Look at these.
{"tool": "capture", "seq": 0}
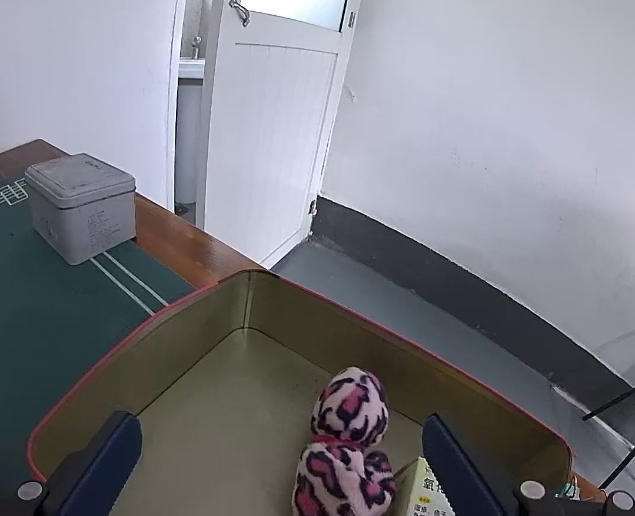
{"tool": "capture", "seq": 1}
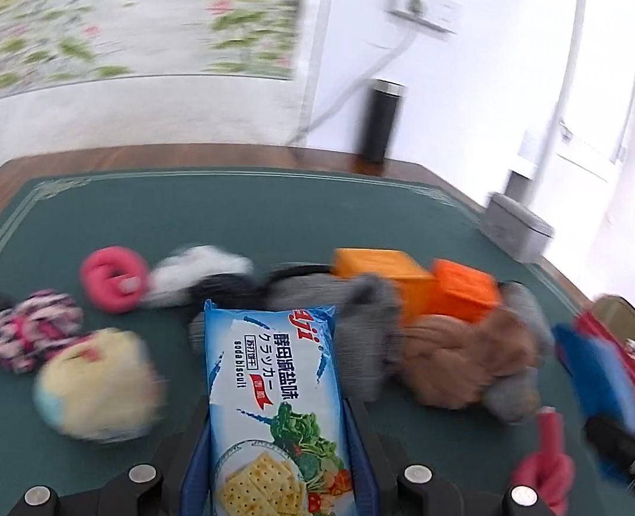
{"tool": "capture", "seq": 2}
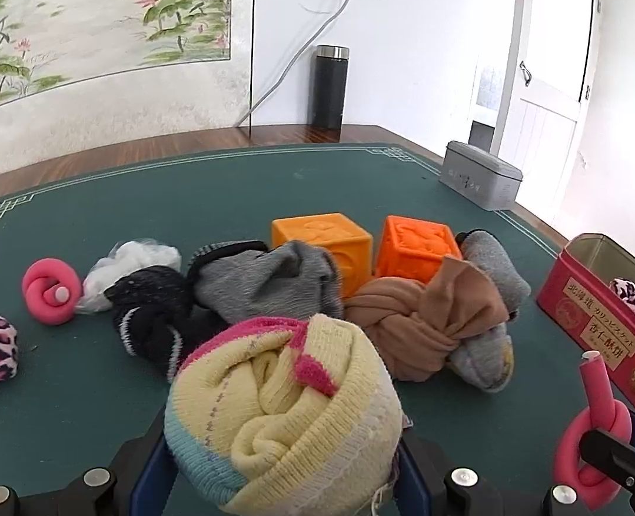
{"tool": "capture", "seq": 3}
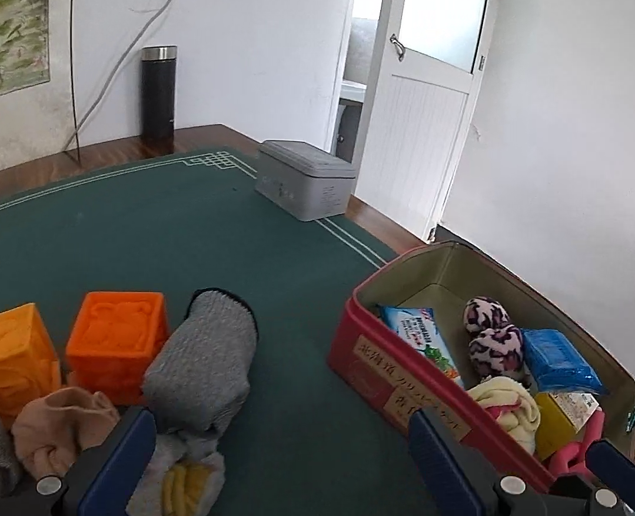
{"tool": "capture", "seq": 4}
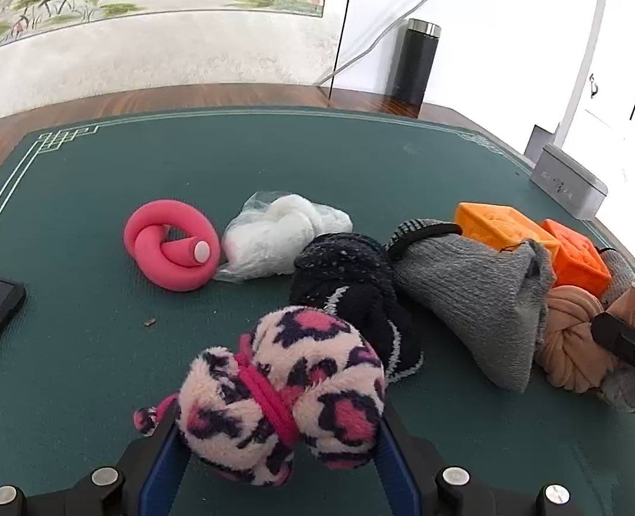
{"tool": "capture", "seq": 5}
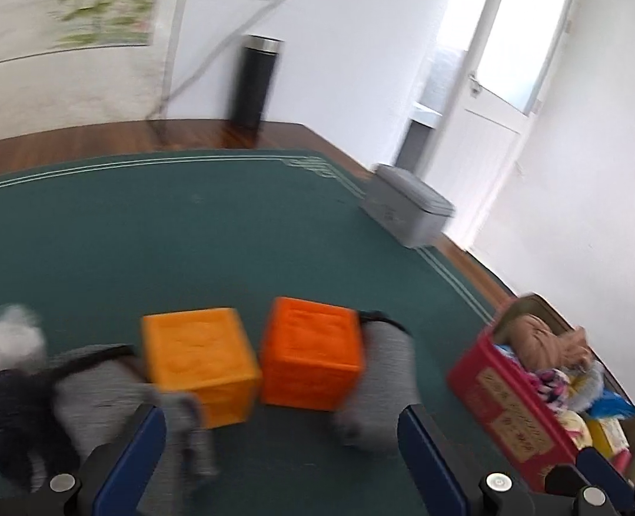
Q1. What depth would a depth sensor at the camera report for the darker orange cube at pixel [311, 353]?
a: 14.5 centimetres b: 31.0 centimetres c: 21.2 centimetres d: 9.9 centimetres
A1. c

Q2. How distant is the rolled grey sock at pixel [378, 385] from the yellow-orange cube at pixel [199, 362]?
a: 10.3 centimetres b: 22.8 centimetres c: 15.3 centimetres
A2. a

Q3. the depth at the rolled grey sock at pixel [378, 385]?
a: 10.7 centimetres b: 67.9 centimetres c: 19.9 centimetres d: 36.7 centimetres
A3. c

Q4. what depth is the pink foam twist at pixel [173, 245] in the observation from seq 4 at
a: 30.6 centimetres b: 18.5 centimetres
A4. b

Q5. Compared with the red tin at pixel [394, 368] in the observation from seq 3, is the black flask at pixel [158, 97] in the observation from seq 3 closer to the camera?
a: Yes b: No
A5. b

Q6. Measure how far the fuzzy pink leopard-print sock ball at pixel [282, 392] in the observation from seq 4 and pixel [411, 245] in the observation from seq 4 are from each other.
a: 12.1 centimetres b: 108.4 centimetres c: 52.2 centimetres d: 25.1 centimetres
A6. a

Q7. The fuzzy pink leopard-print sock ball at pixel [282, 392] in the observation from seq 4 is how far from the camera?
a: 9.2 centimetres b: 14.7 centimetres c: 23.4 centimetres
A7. a

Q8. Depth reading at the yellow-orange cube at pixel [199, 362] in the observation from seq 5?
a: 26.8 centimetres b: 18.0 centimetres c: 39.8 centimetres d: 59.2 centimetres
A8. b

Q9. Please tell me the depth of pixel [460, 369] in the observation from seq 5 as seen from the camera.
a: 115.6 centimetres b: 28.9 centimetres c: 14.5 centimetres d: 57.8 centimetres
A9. b

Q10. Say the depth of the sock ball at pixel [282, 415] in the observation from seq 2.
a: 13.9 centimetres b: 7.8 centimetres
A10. b

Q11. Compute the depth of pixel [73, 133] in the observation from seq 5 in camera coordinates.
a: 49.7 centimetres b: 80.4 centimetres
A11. a

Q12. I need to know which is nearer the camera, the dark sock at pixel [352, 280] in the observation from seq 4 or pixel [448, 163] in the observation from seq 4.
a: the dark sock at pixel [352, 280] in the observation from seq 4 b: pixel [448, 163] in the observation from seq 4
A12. a

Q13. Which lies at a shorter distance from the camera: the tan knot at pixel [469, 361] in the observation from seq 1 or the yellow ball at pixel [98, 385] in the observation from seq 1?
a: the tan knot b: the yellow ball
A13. b

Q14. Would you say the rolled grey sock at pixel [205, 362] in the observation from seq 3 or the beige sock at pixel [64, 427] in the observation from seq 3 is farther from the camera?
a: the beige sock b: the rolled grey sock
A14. b

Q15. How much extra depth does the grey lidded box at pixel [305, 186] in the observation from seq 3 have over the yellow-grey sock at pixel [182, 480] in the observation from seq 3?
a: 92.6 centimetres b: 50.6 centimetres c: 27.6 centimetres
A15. c

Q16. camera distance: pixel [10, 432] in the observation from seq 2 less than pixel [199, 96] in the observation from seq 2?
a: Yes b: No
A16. a

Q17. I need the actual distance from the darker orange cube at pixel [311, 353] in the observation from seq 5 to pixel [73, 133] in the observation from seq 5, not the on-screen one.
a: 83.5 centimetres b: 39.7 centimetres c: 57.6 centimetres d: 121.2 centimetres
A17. c

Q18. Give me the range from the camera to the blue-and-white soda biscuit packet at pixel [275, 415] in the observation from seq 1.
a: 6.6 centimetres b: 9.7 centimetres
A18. b

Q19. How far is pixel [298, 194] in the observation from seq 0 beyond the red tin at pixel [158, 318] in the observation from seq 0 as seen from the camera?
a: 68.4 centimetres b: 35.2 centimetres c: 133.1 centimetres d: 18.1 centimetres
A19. c

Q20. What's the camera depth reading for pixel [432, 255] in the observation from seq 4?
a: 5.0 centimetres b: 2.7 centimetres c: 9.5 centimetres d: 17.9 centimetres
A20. d

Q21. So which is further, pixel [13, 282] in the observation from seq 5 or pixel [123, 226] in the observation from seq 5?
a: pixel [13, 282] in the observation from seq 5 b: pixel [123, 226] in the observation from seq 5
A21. b

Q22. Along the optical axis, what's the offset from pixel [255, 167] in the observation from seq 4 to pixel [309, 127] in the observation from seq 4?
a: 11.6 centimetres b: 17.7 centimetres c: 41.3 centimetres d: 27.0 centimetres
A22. a

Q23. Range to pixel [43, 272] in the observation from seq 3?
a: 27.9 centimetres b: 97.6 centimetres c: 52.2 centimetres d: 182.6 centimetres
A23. a

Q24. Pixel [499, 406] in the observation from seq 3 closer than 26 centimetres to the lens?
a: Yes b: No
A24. a

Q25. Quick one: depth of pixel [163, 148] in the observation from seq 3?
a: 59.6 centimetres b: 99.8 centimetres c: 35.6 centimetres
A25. a

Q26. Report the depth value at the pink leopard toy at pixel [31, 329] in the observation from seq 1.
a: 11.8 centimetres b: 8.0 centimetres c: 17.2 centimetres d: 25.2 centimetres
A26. c

